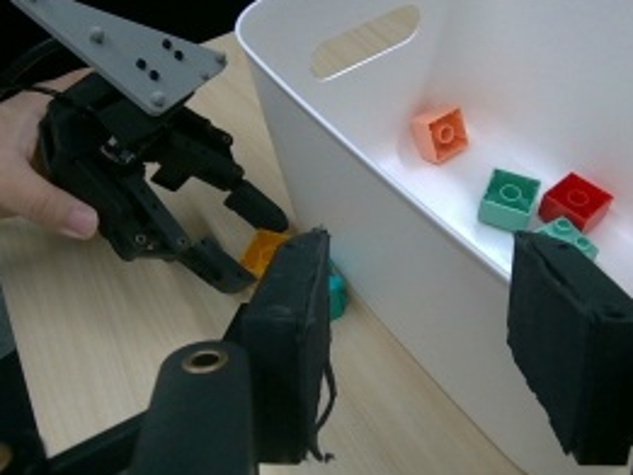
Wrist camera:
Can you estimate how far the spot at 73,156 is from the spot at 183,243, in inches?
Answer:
2.7 inches.
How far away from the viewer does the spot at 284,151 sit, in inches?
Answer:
10.7 inches.
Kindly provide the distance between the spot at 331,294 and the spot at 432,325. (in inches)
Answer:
3.4 inches.
